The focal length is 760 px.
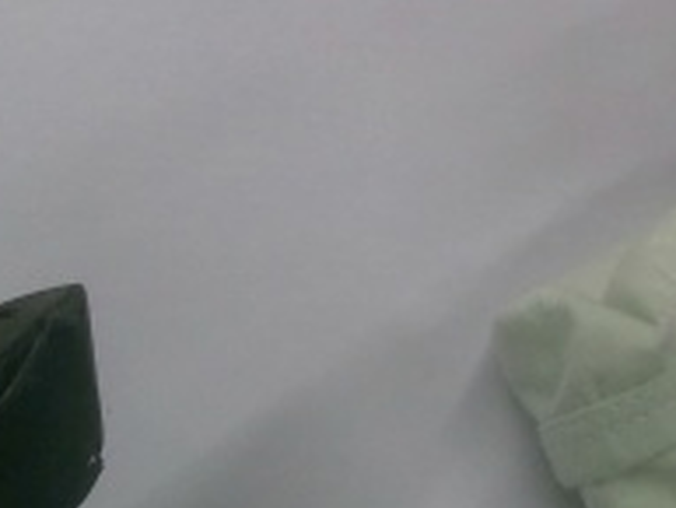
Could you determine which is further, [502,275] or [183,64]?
[183,64]

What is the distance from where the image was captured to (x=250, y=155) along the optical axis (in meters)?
0.179

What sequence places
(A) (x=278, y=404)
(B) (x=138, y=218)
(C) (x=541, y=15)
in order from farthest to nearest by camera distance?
(C) (x=541, y=15)
(B) (x=138, y=218)
(A) (x=278, y=404)

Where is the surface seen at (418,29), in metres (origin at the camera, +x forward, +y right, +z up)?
(0.219, 0.023, 0.064)

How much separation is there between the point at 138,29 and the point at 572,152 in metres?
0.117

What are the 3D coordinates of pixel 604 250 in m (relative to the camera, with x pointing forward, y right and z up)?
(0.175, 0.062, 0.001)

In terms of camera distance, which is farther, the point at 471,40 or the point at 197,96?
the point at 471,40

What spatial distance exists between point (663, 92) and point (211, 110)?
13.0 cm

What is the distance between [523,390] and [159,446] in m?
0.068

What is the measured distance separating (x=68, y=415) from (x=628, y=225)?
0.141m

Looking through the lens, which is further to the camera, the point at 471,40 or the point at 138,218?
the point at 471,40

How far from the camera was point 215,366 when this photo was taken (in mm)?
146

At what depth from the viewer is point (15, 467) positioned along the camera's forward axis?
0.074 metres

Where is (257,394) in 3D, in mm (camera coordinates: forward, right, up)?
(143, -15, -26)

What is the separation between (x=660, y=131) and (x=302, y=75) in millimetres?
99

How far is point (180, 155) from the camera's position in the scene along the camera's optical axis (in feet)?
0.578

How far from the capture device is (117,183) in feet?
0.551

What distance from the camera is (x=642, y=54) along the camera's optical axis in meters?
0.230

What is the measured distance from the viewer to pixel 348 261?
0.165 m

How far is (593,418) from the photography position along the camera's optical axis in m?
0.108

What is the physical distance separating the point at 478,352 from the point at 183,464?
0.063m

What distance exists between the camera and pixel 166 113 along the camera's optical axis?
0.183m

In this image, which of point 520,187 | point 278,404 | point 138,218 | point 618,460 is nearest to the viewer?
point 618,460
